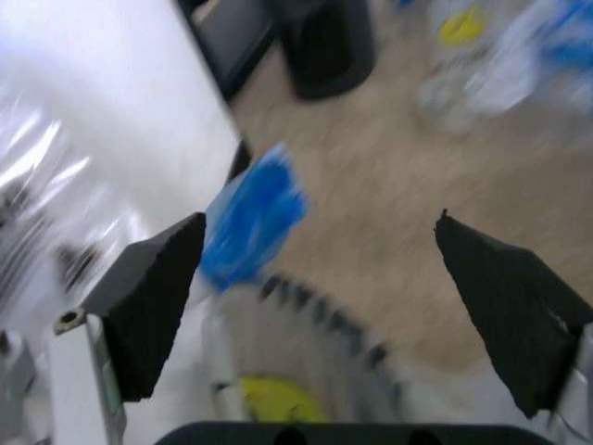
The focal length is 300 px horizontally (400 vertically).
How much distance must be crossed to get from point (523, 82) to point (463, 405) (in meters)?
0.395

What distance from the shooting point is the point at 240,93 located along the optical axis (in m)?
0.955

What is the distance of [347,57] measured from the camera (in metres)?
0.686

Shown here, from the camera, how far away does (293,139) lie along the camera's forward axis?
732 millimetres

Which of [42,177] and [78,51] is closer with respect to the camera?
[42,177]

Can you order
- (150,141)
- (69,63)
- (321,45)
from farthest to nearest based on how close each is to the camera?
(321,45) > (150,141) > (69,63)

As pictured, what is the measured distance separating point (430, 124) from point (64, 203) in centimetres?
56.2

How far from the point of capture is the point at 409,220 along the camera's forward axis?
1.604 feet

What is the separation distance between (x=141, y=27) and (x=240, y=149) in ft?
0.954

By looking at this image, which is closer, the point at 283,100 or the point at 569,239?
the point at 569,239

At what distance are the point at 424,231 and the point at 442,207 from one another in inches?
1.70

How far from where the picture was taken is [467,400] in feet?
1.120

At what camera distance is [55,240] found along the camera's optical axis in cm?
30.5

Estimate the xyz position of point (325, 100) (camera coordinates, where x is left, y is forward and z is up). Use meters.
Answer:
(-0.079, 0.747, 0.233)

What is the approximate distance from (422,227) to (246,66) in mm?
721

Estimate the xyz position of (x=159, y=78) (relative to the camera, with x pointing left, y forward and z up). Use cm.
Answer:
(22.8, 50.9, 18.8)

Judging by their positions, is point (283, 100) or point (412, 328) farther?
point (283, 100)

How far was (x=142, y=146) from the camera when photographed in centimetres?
46.8

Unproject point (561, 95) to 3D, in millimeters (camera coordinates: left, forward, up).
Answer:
(-416, 463, 152)

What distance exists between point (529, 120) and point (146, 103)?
0.617m

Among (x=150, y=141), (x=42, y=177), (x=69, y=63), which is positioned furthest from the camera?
(x=150, y=141)

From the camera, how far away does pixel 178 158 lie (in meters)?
0.538

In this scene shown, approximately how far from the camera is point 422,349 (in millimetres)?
388
